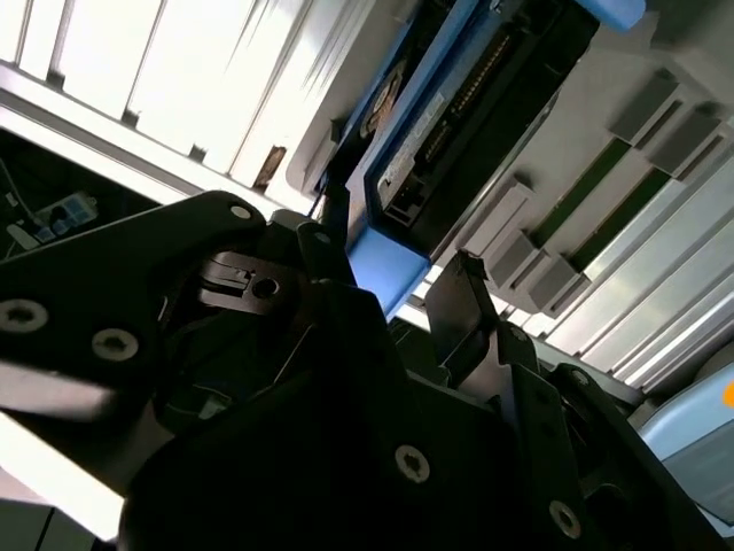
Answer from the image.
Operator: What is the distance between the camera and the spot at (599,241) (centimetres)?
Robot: 29.7 cm.
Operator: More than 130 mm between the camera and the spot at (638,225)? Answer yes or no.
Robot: Yes.
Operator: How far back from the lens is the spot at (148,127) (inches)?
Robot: 10.1 in.
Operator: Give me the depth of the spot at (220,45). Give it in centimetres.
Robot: 23.7 cm.
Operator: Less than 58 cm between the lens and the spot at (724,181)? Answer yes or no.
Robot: Yes.
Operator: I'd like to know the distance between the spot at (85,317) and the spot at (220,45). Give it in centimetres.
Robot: 21.7 cm.
